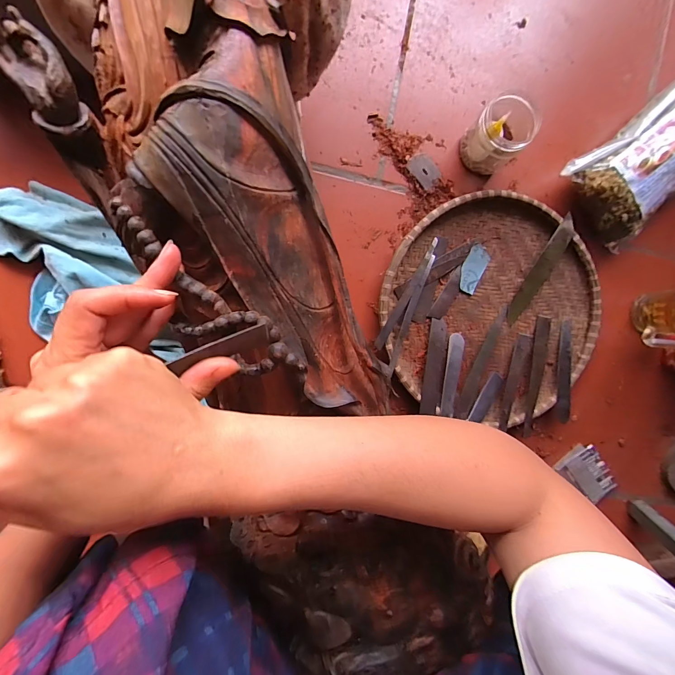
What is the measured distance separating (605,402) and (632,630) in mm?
528

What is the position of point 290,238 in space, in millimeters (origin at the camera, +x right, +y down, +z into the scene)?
(-31, -66, 229)

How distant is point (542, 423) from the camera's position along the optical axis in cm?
56.3

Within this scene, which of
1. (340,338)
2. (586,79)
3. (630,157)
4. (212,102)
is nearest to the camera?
(212,102)

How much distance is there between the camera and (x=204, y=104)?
0.634ft

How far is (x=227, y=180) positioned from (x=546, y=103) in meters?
0.56

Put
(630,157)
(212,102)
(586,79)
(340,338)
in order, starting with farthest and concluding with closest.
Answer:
(586,79), (630,157), (340,338), (212,102)

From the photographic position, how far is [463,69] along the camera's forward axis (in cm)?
51.0

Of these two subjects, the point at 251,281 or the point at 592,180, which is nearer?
the point at 251,281

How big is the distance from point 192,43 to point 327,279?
0.523ft

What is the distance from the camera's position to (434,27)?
1.645ft

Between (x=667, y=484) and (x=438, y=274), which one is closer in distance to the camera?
(x=438, y=274)

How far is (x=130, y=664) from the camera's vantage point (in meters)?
0.14

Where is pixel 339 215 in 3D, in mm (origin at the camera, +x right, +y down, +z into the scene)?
(3, -176, 495)

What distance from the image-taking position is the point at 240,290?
22.6 centimetres

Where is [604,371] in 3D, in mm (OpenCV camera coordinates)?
(441, 56, 569)

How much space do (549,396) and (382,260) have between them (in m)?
0.33

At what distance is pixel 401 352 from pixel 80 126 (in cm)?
42.0

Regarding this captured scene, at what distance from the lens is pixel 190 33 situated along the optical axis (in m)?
0.20

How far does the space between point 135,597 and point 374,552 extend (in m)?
0.17

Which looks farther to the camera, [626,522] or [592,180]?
[626,522]

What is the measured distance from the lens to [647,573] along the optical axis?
0.607 ft

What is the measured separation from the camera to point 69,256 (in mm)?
409
